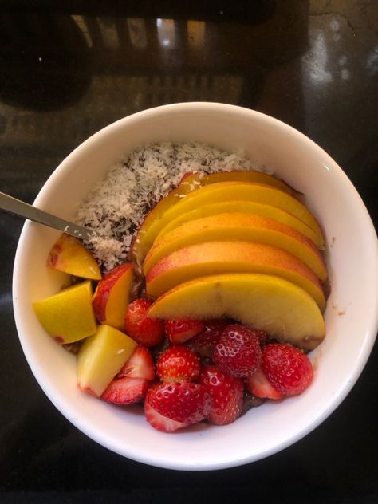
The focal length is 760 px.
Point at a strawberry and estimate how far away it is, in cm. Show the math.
Location: (176, 405)
Edges: (144, 411), (210, 399)
Size in the image = √((210 - 144)² + (411 - 399)²) = 67 px
Real size ≈ 2.8 cm
Depth = focal length × real size / size in the image = 760 × 2.8 / 67 = 31.8 cm
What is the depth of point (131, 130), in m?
0.342
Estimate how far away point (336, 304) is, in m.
0.337
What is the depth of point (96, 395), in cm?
33.3
